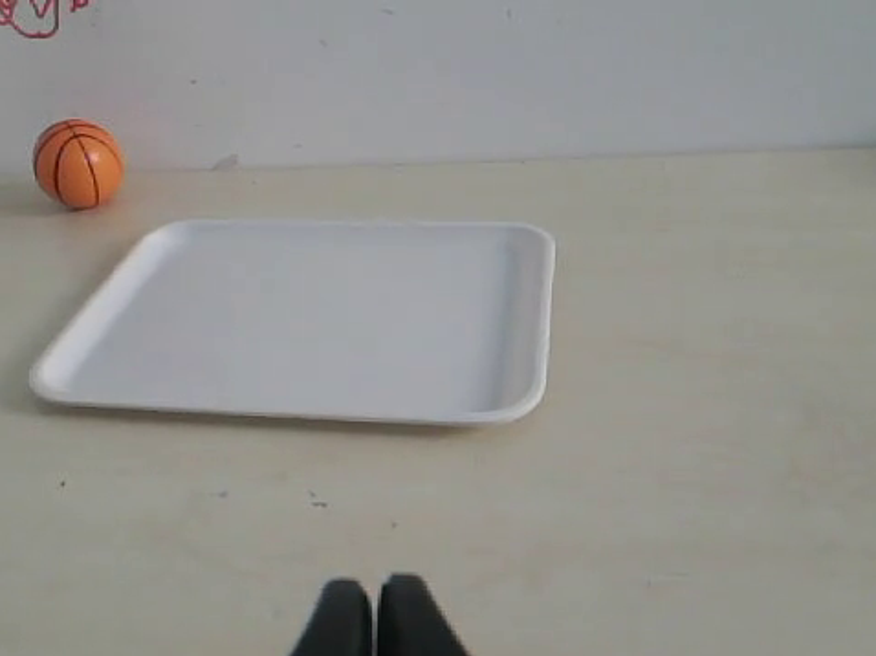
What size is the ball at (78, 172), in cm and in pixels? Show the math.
Physical size ≈ 6.1 cm
Opposite edges: (78, 120), (78, 209)
Size in pixels = 209 - 120 = 89 px
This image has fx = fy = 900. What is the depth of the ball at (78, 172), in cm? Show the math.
Depth = focal length * physical size / size in pixels = 900 * 6.1 / 89 = 61.7 cm
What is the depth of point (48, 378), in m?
0.47
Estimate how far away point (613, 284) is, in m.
0.51
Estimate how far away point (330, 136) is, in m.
0.66
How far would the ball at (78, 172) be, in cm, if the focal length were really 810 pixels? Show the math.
Depth = focal length * physical size / size in pixels = 810 * 6.1 / 89 = 55.5 cm
